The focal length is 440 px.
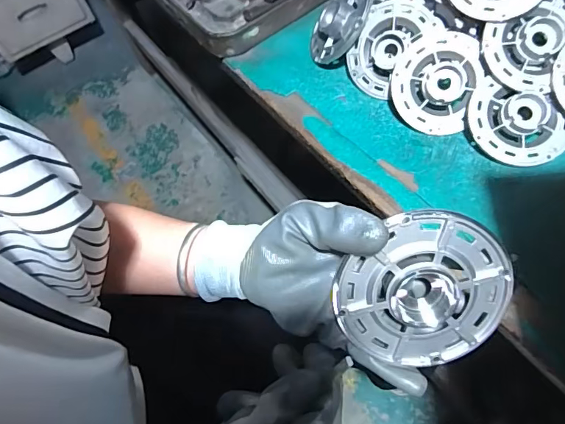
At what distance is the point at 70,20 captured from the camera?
1.63 m

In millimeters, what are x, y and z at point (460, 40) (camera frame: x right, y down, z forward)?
(199, -193, 501)

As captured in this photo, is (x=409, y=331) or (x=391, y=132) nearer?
(x=409, y=331)

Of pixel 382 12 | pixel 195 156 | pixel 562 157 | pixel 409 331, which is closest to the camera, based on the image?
pixel 409 331

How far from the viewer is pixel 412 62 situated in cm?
50.9

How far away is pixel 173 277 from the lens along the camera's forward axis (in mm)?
344

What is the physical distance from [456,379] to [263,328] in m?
0.70

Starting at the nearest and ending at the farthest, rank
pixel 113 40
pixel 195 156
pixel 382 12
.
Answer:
pixel 382 12 < pixel 195 156 < pixel 113 40

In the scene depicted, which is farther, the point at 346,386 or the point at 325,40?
the point at 346,386

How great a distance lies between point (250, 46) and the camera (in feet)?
2.08

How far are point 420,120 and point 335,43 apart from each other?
0.16m

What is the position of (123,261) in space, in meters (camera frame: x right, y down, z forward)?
(-0.125, 0.039, 0.347)

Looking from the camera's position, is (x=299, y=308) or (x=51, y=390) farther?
(x=299, y=308)

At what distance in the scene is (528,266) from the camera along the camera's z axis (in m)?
0.43

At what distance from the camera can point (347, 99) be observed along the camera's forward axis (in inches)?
22.22

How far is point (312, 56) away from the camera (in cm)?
60.6

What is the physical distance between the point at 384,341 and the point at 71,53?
1.92 metres

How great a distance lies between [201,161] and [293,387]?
123.8 centimetres

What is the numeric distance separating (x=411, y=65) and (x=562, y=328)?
0.31 meters

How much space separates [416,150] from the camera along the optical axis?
51.0 centimetres

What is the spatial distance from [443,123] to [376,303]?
0.994 ft

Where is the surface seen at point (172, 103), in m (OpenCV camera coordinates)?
(-0.402, -0.396, 1.613)

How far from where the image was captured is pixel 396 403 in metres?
1.06
